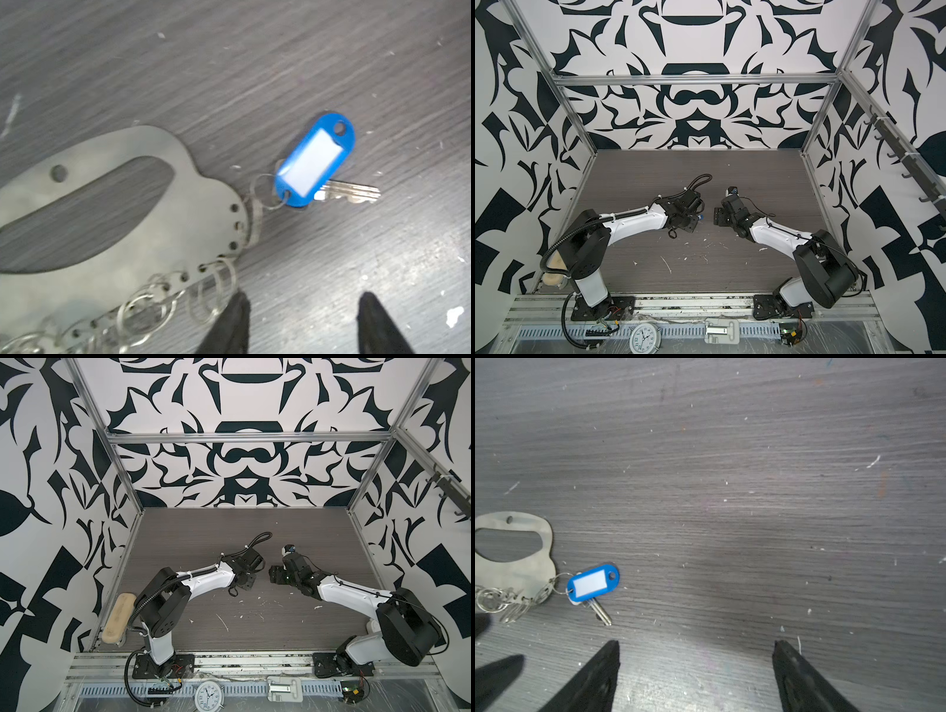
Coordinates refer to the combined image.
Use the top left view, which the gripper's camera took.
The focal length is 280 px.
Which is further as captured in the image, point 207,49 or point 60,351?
point 60,351

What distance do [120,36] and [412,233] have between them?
0.172 m

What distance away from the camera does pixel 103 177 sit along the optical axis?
0.521ft

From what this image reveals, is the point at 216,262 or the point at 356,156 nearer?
the point at 356,156

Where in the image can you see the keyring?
(195, 216)

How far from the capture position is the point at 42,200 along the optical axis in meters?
0.166

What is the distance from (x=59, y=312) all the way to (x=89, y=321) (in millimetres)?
15

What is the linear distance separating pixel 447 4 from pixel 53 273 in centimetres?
23.5

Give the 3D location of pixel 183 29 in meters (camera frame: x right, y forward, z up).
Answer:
(-0.024, 0.141, 0.069)

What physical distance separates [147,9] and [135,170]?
0.075 metres

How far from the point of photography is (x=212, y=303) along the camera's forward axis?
0.152 m

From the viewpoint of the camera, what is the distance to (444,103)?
0.115 meters

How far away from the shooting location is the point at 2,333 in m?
0.178

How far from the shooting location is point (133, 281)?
0.525ft

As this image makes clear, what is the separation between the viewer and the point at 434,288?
0.125m

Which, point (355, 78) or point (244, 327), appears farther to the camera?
point (355, 78)

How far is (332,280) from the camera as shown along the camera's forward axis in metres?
0.137

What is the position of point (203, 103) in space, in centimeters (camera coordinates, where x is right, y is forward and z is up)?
(-1.4, 14.3, 3.5)
